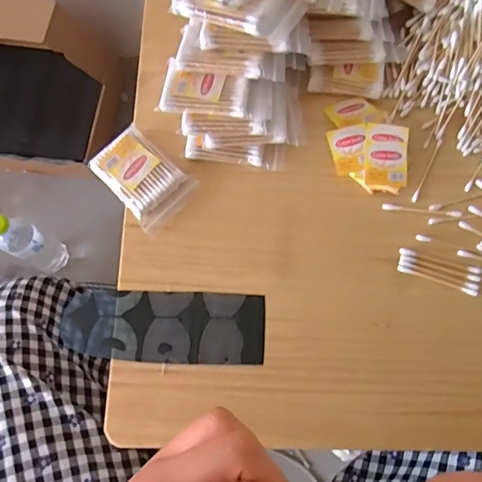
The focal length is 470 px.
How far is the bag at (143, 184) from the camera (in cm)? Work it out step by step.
Opposite edges: (113, 140), (177, 212)
True size ≈ 8.9 cm
Size in pixels = √((177 − 113)² + (212 − 140)²) = 96 px
Distance = focal length × true size / size in pixels = 470 × 8.9 / 96 = 43.6 cm
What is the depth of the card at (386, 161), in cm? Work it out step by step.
Opposite edges: (395, 125), (393, 191)
True size ≈ 6.2 cm
Size in pixels = √((395 − 393)² + (191 − 125)²) = 66 px
Distance = focal length × true size / size in pixels = 470 × 6.2 / 66 = 44.2 cm
